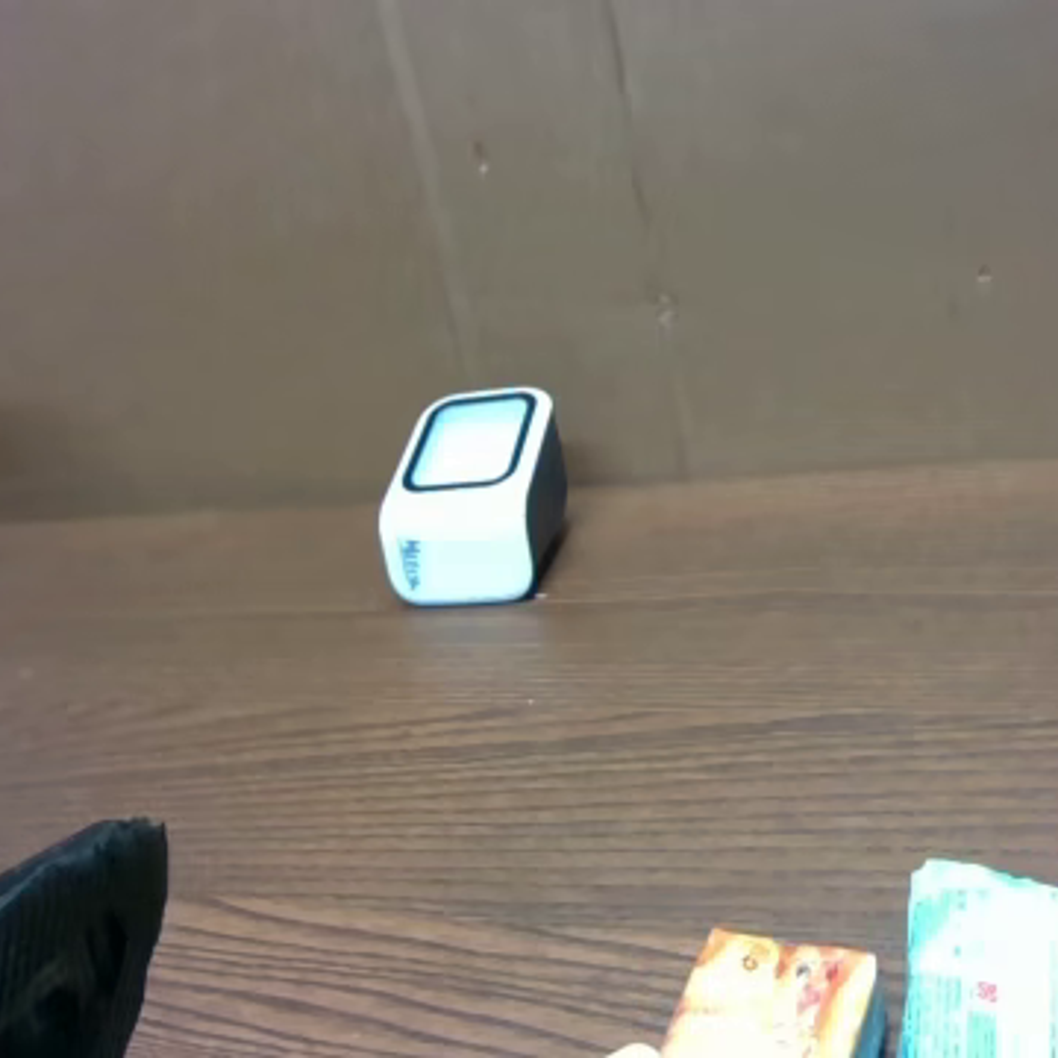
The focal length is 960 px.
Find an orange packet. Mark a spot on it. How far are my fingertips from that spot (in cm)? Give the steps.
Where the fingertips would meet: pixel (621, 875), depth ≈ 9.5 cm
Orange packet: pixel (780, 1000), depth ≈ 25.7 cm
Ahead = object depth - fingertip depth = 25.7 - 9.5 = 16.2 cm
Right of the fingertips ≈ 4.3 cm
Down from the fingertips ≈ 9.4 cm
Straight-line distance = √(ahead² + right² + down²) = √(16.2² + 4.3² + 9.4²) = 19.2 cm
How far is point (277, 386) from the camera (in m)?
0.722
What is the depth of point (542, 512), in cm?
56.3
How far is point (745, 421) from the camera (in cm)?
63.1
